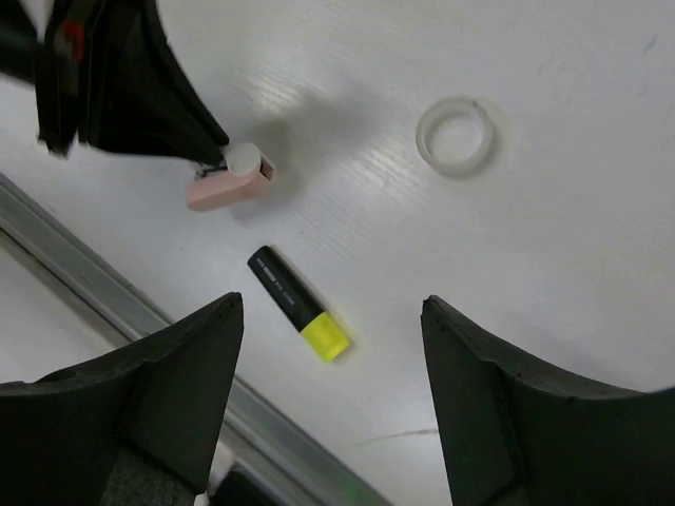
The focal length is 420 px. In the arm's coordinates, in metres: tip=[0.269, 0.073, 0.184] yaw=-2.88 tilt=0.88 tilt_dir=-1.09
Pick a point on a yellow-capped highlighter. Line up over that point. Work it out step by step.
Yellow-capped highlighter: pixel (291, 295)
Where the gripper would land: (400, 271)
Error right in the image ≈ -0.084 m
Error up in the image ≈ -0.020 m
Image right, in the arm's axes = (cos(yaw), sin(yaw)) = (cos(-2.88), sin(-2.88)) = (-0.966, -0.259)
Image up, in the arm's axes = (-sin(yaw), cos(yaw)) = (0.259, -0.966)
Move = error right * image right + error up * image up = -0.084 * (-0.966, -0.259) + (-0.020) * (0.259, -0.966) = (0.076, 0.041) m
Goal = tip + move = (0.269, 0.073) + (0.076, 0.041) = (0.345, 0.114) m
Length of the move = sqrt(0.076^2 + 0.041^2) = 0.086 m
Lined up already (within 0.02 m)? 0.086 >= 0.02, so no
